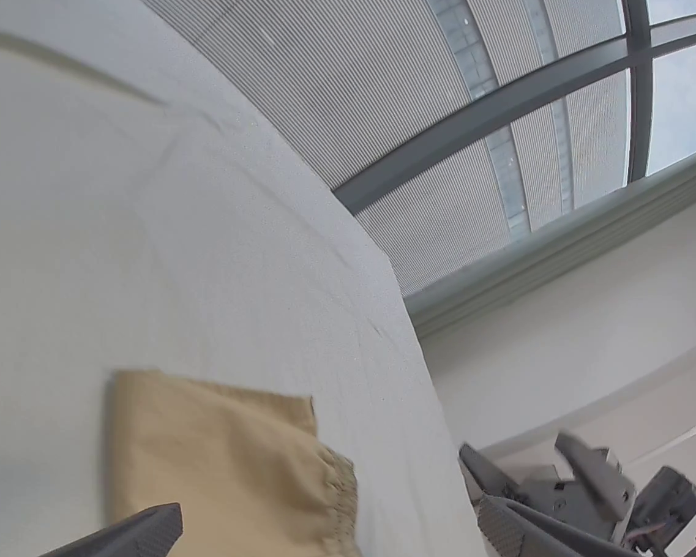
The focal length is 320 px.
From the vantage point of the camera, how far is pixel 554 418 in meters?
1.45

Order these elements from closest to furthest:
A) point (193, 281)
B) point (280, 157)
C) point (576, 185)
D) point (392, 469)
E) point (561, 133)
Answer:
point (193, 281)
point (392, 469)
point (280, 157)
point (561, 133)
point (576, 185)

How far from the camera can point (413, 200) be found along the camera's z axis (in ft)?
4.71

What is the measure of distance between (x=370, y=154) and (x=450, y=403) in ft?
4.70

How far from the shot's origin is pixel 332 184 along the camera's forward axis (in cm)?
136.9

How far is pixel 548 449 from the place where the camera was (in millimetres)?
1730

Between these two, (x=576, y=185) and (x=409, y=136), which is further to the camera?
(x=576, y=185)

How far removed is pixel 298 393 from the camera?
36.1cm

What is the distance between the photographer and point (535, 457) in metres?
1.75

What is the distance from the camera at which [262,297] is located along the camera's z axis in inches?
16.09

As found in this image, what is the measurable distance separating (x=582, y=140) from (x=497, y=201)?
0.53 metres

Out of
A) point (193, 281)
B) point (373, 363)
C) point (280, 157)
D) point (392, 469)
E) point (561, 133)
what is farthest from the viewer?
point (561, 133)

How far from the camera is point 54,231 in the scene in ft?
0.63

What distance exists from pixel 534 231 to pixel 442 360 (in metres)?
0.93

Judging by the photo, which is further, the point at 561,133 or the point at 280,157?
the point at 561,133

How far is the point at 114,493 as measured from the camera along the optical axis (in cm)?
12.5

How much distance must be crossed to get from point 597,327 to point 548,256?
50.7 cm

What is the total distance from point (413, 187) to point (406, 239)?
29.0cm

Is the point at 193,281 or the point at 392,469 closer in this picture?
the point at 193,281

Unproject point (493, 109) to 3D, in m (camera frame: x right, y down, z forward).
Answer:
(0.561, -0.674, 1.152)

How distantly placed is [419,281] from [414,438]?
1264 millimetres

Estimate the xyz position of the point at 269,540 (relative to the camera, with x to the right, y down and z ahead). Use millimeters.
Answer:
(-61, 203, 188)

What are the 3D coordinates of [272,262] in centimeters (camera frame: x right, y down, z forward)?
(-11.5, -2.6, 48.3)
